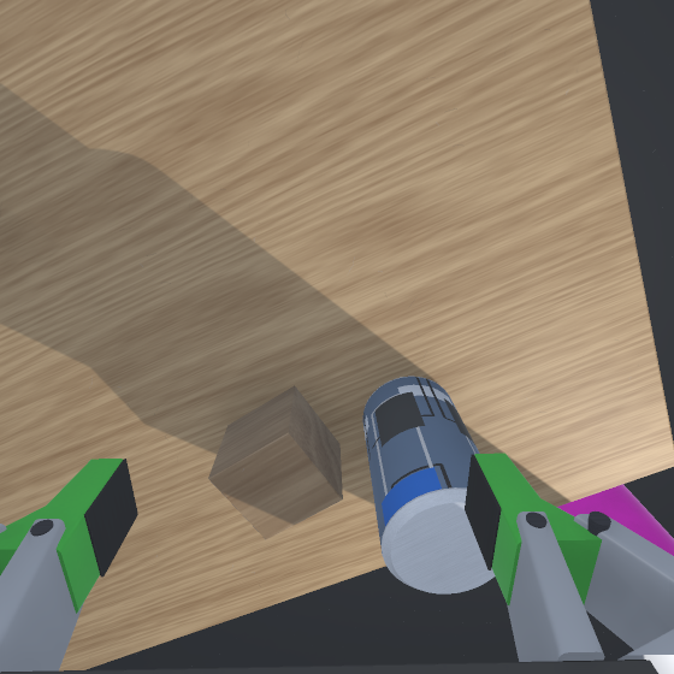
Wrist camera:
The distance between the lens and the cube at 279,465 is 264 mm.
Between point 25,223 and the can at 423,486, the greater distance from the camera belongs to point 25,223.
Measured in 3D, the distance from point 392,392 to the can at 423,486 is 91 mm.
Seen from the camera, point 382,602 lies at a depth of 1725 mm.
